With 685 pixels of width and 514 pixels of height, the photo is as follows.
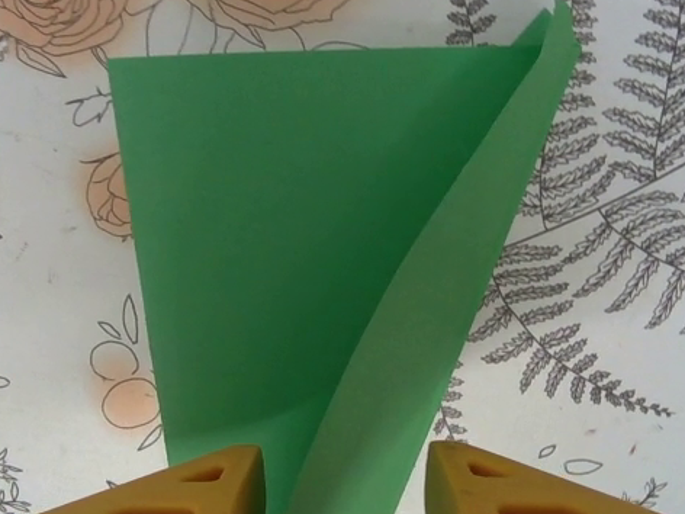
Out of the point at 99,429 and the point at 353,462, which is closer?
the point at 353,462

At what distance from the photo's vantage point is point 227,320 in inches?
4.44

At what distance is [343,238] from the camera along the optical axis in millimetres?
110

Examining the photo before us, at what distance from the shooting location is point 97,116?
0.109 metres

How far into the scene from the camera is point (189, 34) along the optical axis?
0.107 meters

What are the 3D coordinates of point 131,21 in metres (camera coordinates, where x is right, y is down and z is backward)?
(-0.039, -0.044, -0.107)

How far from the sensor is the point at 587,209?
0.117 m

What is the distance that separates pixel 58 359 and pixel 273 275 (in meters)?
0.049

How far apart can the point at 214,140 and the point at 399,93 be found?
3.6 centimetres

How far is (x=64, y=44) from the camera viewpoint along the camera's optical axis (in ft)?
0.350

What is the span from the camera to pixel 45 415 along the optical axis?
0.120 meters

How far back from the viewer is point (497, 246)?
0.106 m

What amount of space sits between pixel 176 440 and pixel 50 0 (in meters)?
0.089

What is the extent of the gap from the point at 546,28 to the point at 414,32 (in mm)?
25

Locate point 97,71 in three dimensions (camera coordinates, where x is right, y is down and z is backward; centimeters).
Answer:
(-4.6, -3.5, -10.8)

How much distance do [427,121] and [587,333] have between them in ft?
0.187

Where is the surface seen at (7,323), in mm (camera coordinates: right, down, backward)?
(-68, 13, -116)

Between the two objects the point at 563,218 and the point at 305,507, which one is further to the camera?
the point at 563,218

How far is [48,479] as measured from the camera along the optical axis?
0.122 metres

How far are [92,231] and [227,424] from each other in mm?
47

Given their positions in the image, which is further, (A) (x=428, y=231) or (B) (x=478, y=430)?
(B) (x=478, y=430)
